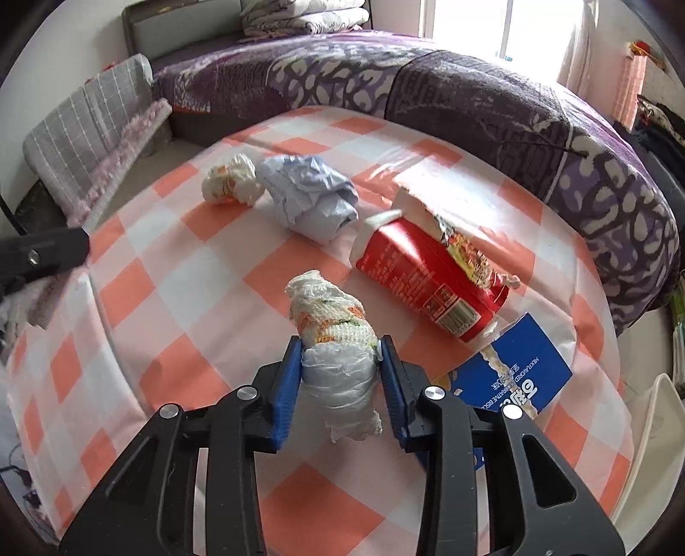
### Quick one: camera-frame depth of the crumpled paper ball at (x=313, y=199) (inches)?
6.8 in

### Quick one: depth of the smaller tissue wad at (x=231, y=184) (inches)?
7.9 in

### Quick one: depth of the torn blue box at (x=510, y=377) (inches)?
4.6 in

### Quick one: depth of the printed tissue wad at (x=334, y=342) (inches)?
4.3 in

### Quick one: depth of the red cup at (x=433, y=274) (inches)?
5.3 in

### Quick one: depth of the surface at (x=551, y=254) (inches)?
7.3 in

